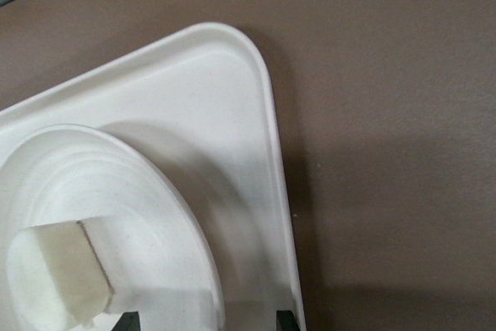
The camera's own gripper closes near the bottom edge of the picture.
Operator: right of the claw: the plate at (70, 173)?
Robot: No.
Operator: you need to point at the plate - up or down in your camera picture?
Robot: Up.
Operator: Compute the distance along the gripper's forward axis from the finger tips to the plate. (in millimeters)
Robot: 43 mm.
